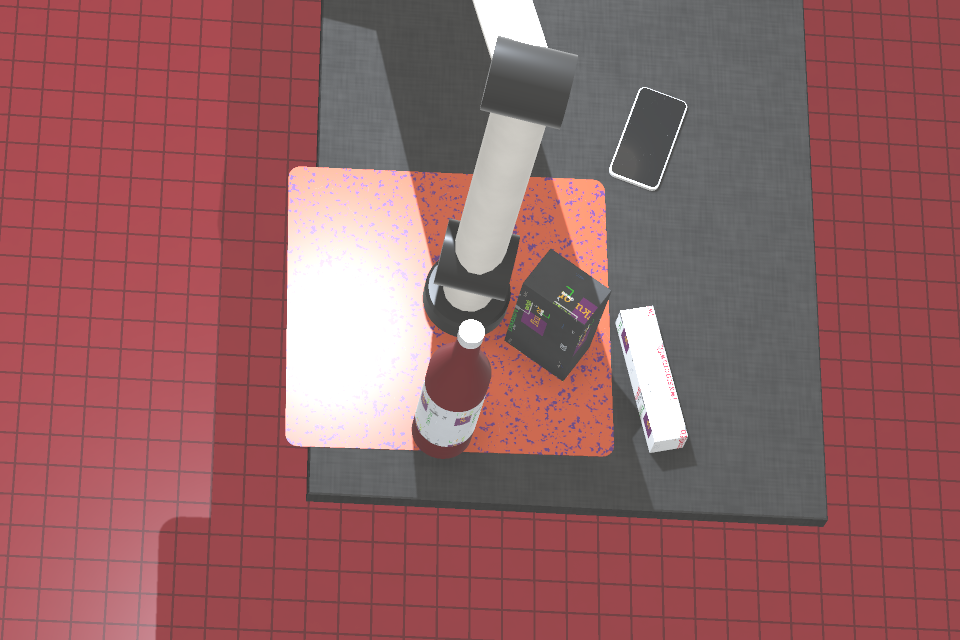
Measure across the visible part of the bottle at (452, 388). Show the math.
Actual size ≈ 7.5 cm
Edges: (424, 380), (484, 397)
Size in the image = √((484 - 424)² + (397 - 380)²) = 62 px
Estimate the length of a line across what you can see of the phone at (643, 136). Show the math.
Actual size ≈ 6.7 cm
Edges: (624, 130), (672, 147)
Size in the image = √((672 - 624)² + (147 - 130)²) = 51 px
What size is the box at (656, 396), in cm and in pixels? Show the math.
Actual size ≈ 18.7 cm
Edges: (633, 309), (670, 449)
Size in the image = √((670 - 633)² + (449 - 309)²) = 145 px
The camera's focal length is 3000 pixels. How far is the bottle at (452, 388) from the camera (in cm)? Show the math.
Depth = focal length · actual size / size in the image = 3000 · 7.5 / 62 = 362.9 cm
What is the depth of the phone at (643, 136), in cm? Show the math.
Depth = focal length · actual size / size in the image = 3000 · 6.7 / 51 = 394.1 cm
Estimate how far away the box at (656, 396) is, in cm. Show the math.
Depth = focal length · actual size / size in the image = 3000 · 18.7 / 145 = 386.9 cm
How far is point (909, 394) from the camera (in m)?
4.854
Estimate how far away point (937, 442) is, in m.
4.825
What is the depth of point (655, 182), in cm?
390.2
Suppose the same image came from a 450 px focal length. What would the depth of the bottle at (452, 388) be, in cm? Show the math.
Depth = focal length · actual size / size in the image = 450 · 7.5 / 62 = 54.4 cm
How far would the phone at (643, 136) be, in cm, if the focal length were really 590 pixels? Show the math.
Depth = focal length · actual size / size in the image = 590 · 6.7 / 51 = 77.5 cm
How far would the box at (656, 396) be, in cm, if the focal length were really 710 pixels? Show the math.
Depth = focal length · actual size / size in the image = 710 · 18.7 / 145 = 91.6 cm
